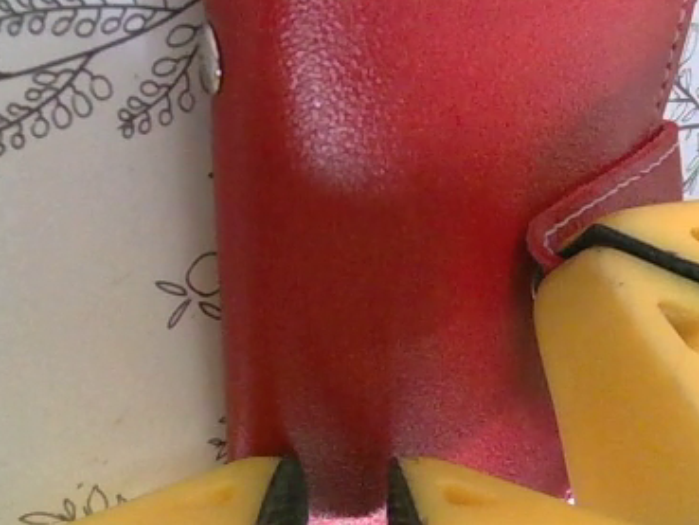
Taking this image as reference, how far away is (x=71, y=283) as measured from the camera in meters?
0.075

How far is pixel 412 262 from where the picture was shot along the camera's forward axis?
0.088 m

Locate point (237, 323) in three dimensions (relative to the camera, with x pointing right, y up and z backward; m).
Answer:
(-0.013, -0.007, -0.085)

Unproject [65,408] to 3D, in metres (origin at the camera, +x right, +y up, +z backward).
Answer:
(-0.031, -0.016, -0.080)

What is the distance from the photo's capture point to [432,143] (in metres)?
0.083

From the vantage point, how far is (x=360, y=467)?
99mm

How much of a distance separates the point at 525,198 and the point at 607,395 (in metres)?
0.026

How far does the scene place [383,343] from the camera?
0.091 meters

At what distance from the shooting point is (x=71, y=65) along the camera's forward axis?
0.220ft

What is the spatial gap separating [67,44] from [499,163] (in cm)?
5.1

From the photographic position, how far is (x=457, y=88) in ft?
0.268

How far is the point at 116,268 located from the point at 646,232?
0.200ft

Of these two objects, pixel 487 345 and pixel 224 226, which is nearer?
pixel 224 226

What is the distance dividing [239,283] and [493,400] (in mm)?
46

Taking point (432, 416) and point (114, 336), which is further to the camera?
point (432, 416)

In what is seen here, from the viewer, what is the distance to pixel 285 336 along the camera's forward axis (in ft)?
0.277

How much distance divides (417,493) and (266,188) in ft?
0.120

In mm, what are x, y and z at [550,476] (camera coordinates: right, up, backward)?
(34, -36, -129)

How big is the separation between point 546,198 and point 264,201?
4.2cm

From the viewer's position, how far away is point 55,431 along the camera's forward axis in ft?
0.262
